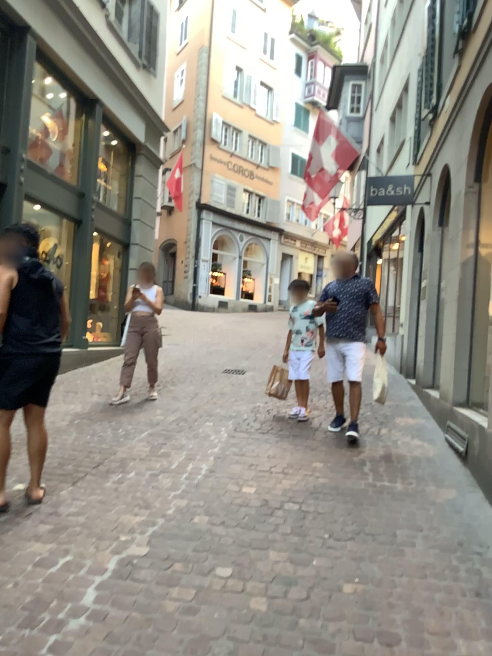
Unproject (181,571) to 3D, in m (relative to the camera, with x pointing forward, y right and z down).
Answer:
(2.46, -0.29, 1.13)

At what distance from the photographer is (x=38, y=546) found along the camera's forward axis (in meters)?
2.64

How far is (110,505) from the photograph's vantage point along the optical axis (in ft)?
10.3

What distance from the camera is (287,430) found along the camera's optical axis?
483 centimetres

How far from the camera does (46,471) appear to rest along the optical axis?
11.9 ft

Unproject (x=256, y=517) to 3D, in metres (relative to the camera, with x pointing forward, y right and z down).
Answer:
(3.06, 0.06, 1.11)

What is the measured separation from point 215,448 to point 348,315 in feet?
5.58

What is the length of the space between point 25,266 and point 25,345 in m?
0.46

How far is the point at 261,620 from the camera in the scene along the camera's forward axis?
212cm

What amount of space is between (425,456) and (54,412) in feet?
10.7

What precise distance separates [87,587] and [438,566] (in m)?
1.62

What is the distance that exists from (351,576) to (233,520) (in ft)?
2.56

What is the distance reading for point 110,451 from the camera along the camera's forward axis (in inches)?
160

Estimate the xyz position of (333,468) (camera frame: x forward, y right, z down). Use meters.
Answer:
(3.90, 0.63, 1.06)

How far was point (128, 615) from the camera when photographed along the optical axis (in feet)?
6.98

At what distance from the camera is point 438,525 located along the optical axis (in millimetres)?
3049

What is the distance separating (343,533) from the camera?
291 cm
